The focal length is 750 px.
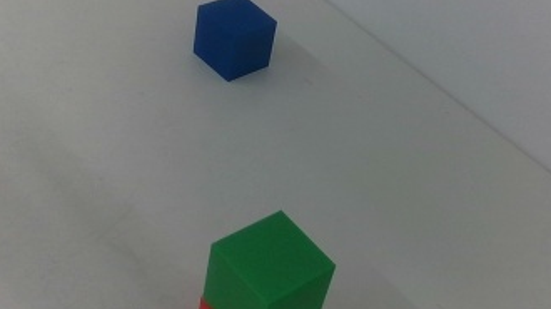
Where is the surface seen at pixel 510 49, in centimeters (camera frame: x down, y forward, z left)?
(-9.6, 67.2, -21.3)

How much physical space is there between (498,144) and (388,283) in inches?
8.03

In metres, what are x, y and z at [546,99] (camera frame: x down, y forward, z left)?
(-0.049, 0.660, -0.243)

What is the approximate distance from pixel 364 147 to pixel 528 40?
0.575 feet

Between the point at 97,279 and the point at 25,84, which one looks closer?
the point at 97,279

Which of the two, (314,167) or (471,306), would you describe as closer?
(471,306)

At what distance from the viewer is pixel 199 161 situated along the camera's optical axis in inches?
23.69

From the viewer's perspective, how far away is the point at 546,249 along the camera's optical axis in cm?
59.5

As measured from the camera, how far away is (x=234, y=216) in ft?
1.87

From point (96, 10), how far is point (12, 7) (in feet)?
0.23

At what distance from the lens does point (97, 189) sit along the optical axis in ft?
1.86

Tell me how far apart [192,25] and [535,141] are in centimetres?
33.8

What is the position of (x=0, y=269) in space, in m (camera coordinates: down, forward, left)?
(0.075, 0.510, 0.177)

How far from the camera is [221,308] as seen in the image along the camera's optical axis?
44.0 centimetres

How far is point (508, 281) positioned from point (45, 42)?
43.3 cm

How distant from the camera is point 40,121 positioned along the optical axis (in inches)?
23.86

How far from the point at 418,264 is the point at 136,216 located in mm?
211

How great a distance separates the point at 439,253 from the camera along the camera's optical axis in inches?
22.64

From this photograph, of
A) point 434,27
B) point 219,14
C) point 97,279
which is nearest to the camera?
point 97,279

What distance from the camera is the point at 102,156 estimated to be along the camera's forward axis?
1.940 ft

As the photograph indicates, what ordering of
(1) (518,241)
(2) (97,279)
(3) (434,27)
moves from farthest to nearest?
(3) (434,27) > (1) (518,241) > (2) (97,279)

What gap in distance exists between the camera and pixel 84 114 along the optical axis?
619mm

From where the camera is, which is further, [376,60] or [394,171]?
[376,60]
